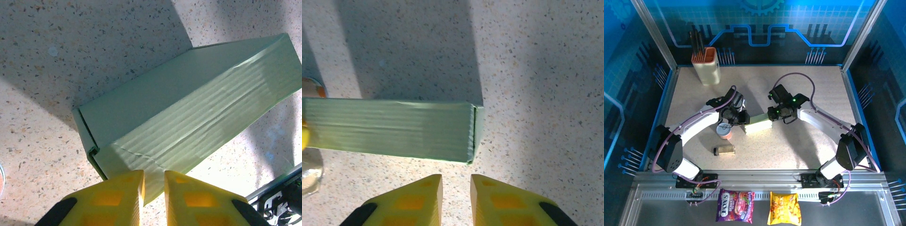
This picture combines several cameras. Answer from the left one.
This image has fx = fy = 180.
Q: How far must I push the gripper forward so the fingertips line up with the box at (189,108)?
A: 23 millimetres
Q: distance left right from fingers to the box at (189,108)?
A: 19 millimetres right
